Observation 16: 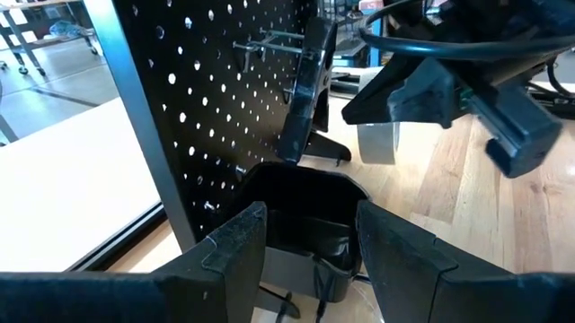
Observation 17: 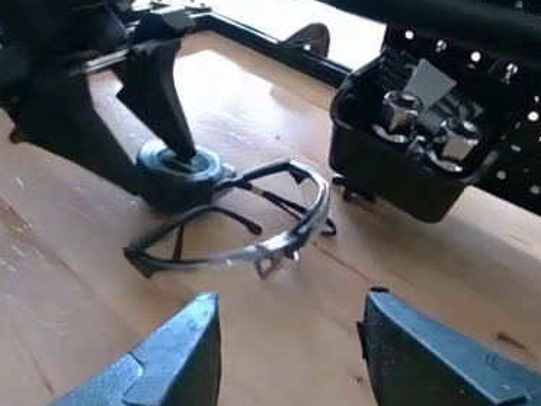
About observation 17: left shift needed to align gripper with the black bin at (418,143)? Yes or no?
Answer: No
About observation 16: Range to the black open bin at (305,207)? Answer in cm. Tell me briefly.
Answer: Somewhere near 28.4 centimeters.
